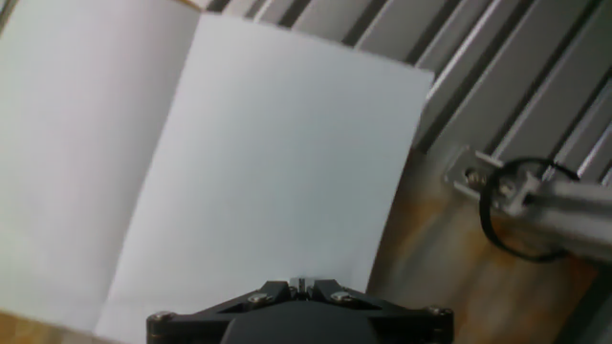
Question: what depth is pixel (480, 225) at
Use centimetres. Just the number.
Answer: 29

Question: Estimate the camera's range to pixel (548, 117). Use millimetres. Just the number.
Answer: 295

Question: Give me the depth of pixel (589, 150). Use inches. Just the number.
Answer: 12

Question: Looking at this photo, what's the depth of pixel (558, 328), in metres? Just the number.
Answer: 0.30

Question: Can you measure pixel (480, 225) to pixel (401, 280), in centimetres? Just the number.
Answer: 6

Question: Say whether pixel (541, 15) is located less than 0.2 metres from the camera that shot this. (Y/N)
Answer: N.

